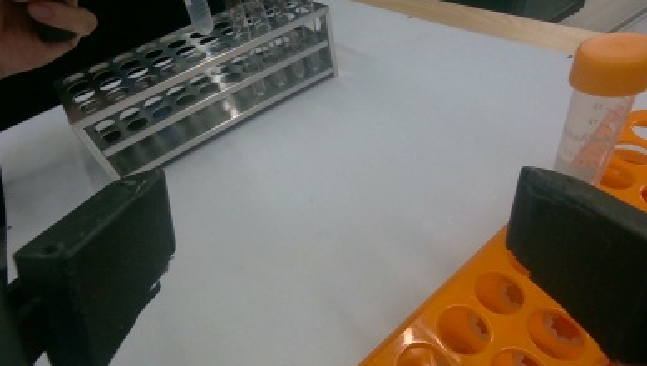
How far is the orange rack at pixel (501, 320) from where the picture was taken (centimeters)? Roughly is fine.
14 cm
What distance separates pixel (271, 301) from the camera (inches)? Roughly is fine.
8 in
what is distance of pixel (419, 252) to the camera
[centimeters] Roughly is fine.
22 cm
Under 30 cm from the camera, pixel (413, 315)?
yes
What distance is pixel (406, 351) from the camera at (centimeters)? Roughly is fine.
14 cm
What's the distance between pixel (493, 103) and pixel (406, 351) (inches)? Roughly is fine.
10 in
